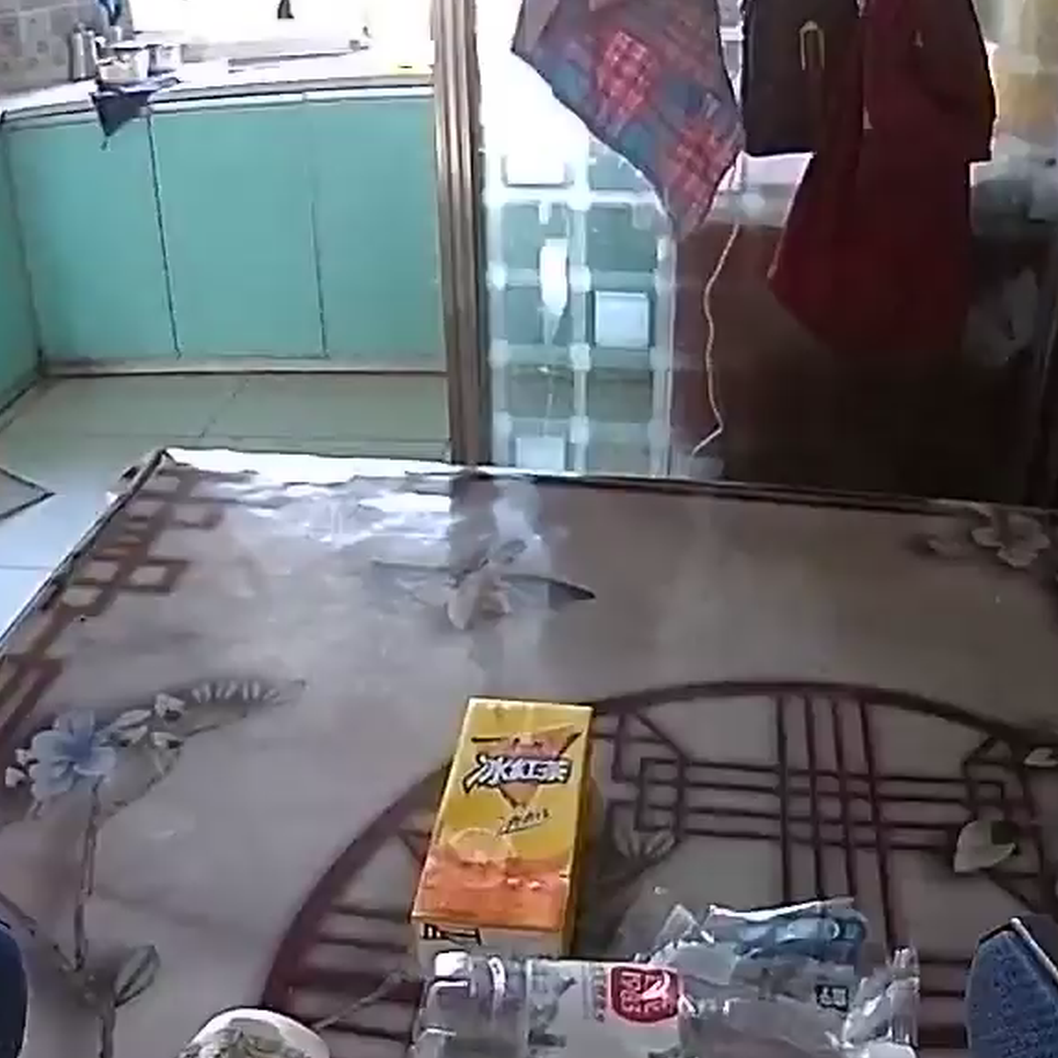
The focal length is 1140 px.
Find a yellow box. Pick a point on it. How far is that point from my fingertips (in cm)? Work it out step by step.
Where the fingertips would meet: pixel (492, 904), depth ≈ 12.9 cm
Yellow box: pixel (503, 856), depth ≈ 42.8 cm
Ahead = object depth - fingertip depth = 42.8 - 12.9 = 29.9 cm
Right of the fingertips ≈ 0.7 cm
Down from the fingertips ≈ 6.5 cm
Straight-line distance = sqrt(ahead^2 + right^2 + down^2) = sqrt(29.9^2 + 0.7^2 + 6.5^2) = 30.6 cm
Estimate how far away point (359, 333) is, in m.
2.76
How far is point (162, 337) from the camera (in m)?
2.84
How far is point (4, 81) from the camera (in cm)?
295.7
